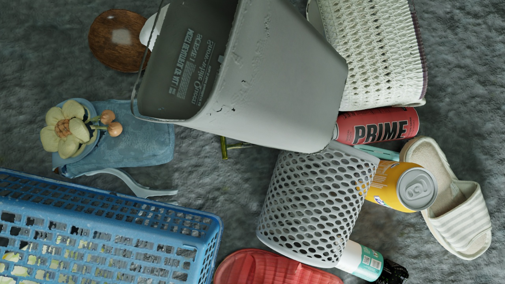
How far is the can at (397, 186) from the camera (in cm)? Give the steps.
Edges: (373, 176), (436, 196)
Real size across the line of sight ≈ 11.3 cm
Apparent size = √((436 - 373)² + (196 - 176)²) = 66 px
Focal length ≈ 360 px
Distance = focal length · real size / apparent size = 360 · 11.3 / 66 = 61.6 cm
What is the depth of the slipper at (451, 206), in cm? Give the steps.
Edges: (421, 135), (472, 259)
Real size across the line of sight ≈ 24.9 cm
Apparent size = √((472 - 421)² + (259 - 135)²) = 134 px
Distance = focal length · real size / apparent size = 360 · 24.9 / 134 = 66.9 cm
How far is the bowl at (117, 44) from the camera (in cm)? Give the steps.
Edges: (120, 8), (120, 71)
Real size across the line of sight ≈ 10.6 cm
Apparent size = 71 - 8 = 63 px
Distance = focal length · real size / apparent size = 360 · 10.6 / 63 = 60.6 cm
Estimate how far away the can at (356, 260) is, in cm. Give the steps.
Edges: (342, 253), (382, 271)
Real size across the line of sight ≈ 7.9 cm
Apparent size = √((382 - 342)² + (271 - 253)²) = 44 px
Distance = focal length · real size / apparent size = 360 · 7.9 / 44 = 64.6 cm
